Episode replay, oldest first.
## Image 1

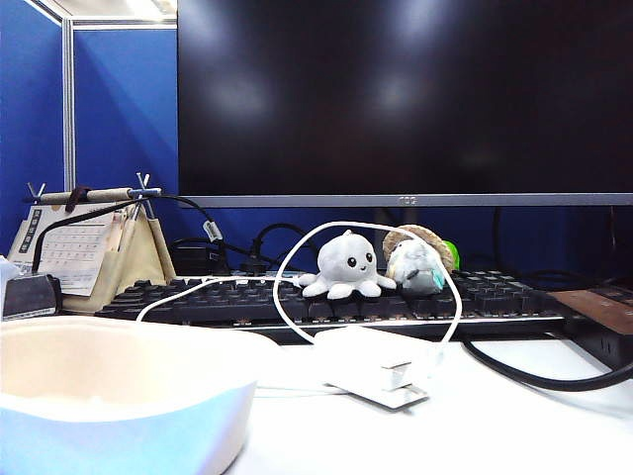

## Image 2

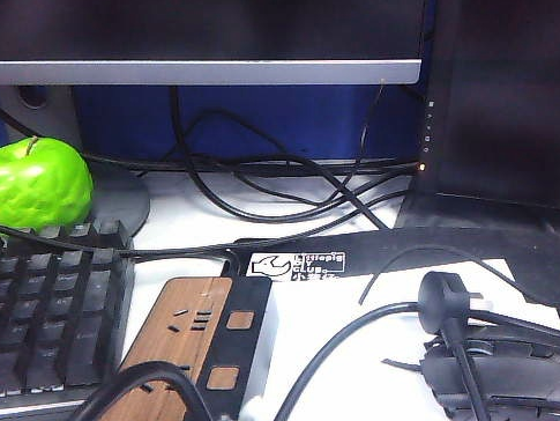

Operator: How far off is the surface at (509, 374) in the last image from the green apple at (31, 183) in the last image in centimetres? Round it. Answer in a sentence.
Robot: The distance is about 32 cm.
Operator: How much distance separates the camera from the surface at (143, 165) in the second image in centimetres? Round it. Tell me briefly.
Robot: Approximately 49 cm.
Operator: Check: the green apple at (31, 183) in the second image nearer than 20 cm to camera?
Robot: no
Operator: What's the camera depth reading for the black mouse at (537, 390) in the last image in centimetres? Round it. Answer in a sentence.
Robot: That's 25 cm.
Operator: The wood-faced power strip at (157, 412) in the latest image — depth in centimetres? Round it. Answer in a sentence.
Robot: That's 24 cm.
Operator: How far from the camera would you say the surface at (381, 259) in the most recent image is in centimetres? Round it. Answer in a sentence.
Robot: I'd say 39 cm.
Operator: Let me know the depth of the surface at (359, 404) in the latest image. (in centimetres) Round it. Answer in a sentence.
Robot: The surface at (359, 404) in the latest image sits about 28 cm away.
